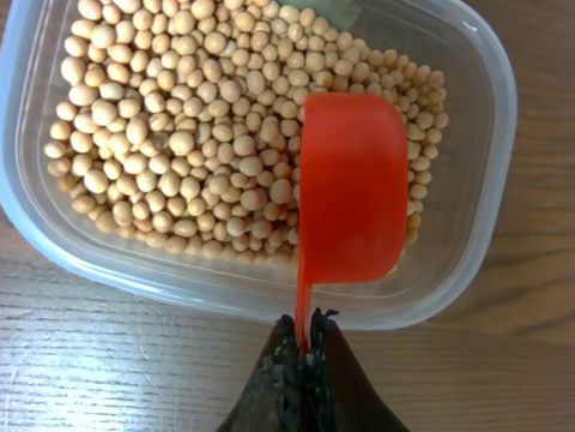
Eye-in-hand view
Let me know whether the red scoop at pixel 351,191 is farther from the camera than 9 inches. no
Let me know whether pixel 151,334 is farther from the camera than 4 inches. yes
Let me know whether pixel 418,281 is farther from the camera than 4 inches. yes
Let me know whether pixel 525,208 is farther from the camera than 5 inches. yes
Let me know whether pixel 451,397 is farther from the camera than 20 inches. no
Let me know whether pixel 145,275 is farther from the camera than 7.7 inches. no
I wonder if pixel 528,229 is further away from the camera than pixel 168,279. yes
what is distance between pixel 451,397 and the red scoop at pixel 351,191 7.5 inches
